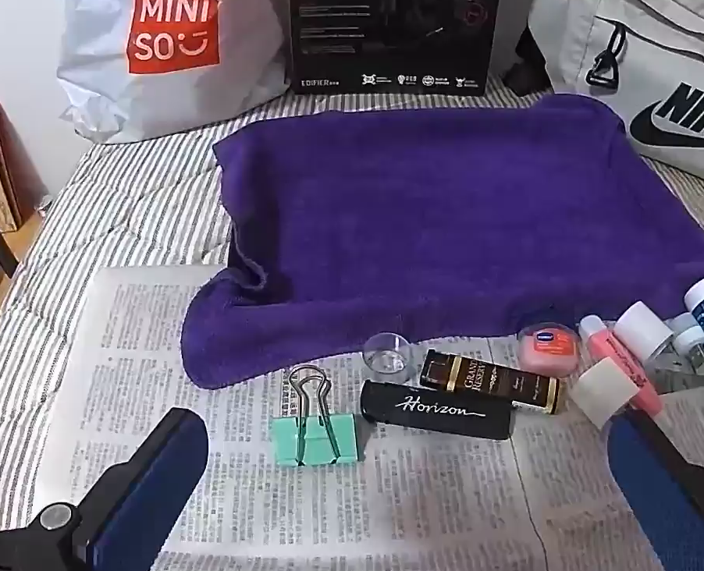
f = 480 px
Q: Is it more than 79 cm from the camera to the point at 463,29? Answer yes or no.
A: No
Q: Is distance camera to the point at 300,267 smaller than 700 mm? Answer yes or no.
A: Yes
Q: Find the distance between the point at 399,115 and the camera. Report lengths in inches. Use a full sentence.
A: Measured from the camera, the point at 399,115 is 15 in away.
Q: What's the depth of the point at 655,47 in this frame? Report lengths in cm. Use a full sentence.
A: Looking through the camera, the point at 655,47 is about 34 cm away.
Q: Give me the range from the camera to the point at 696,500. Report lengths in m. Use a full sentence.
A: The z-distance from the camera to the point at 696,500 is 0.06 m.
